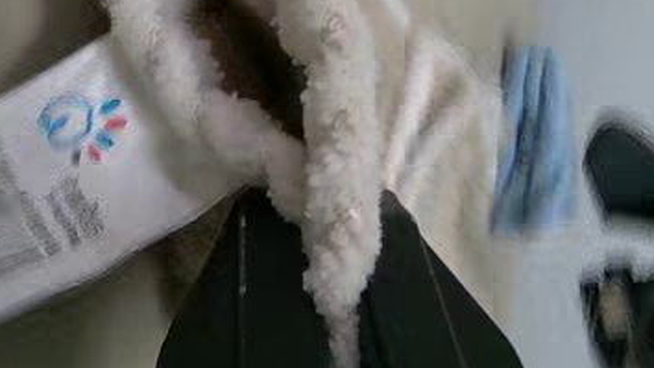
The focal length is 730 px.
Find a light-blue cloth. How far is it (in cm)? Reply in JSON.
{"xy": [536, 163], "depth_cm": 52.0}
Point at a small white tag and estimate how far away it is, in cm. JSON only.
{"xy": [36, 189], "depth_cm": 9.0}
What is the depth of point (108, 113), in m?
0.092
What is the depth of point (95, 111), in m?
0.092
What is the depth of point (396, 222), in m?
0.073
